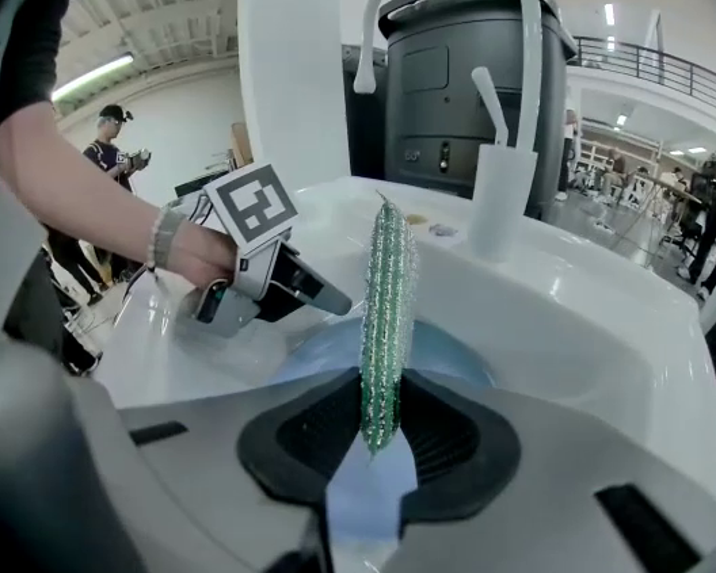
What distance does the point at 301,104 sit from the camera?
39.9cm

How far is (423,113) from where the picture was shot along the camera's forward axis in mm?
449

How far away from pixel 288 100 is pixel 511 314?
622 mm

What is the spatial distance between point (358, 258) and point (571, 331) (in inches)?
12.60

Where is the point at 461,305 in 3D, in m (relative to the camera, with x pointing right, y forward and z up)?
(0.123, 0.225, -0.024)

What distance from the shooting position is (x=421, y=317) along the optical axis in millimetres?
292

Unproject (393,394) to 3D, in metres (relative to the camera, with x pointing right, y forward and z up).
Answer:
(0.017, 0.097, -0.056)

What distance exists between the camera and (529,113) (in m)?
0.10

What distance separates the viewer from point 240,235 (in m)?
0.16

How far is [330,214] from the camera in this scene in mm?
444

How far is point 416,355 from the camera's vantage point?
27.0 cm

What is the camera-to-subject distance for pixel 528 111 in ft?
0.33

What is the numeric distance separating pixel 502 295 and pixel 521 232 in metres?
0.10

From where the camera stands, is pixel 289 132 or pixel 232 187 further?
pixel 289 132

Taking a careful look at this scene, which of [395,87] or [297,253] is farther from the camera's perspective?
[395,87]

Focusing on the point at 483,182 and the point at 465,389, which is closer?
the point at 465,389

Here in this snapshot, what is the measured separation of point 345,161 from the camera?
1.759ft

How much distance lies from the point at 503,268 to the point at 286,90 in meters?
0.59

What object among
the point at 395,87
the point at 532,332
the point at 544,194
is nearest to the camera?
the point at 532,332

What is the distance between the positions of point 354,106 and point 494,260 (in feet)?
3.01

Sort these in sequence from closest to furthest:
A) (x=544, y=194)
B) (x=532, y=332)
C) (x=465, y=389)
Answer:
(x=465, y=389), (x=532, y=332), (x=544, y=194)

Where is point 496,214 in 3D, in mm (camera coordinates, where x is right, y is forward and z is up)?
(133, 162, 69)

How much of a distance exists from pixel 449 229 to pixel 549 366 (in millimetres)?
208
